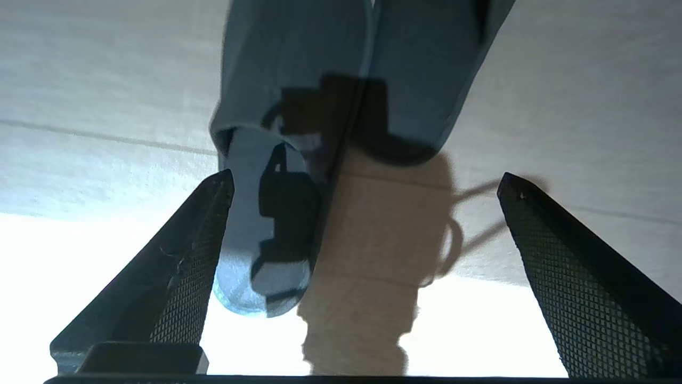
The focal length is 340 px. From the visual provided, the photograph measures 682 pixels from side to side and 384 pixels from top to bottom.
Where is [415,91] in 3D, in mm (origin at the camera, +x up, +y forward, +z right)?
(76, 254, 56)

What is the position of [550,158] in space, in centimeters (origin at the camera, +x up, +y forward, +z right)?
(2.9, 27.9, 17.4)

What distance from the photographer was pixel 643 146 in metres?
0.28

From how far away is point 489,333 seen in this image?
0.29m

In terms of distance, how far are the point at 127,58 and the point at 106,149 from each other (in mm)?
72

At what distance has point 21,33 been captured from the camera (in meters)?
0.26

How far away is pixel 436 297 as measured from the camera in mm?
283

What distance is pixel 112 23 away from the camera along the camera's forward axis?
25.8 cm

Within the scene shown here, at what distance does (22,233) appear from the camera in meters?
0.27

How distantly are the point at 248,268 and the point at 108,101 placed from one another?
168 mm

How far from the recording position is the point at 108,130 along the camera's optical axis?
263mm

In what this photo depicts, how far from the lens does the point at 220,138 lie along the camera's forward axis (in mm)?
243

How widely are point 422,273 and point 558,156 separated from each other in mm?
148

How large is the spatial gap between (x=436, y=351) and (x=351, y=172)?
0.548 feet

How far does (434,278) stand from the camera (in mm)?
282

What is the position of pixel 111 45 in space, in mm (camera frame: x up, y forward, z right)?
(113, 259, -175)

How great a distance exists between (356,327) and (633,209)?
0.26 metres

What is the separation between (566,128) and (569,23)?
84mm
